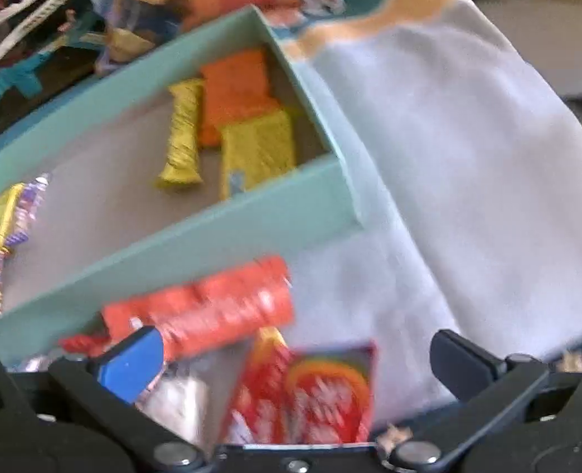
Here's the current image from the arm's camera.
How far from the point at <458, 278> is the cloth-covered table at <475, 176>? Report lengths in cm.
7.1

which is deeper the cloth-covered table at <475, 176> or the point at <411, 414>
cloth-covered table at <475, 176>

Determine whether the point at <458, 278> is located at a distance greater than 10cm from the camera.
yes

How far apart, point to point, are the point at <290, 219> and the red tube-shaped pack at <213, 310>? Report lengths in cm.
6.3

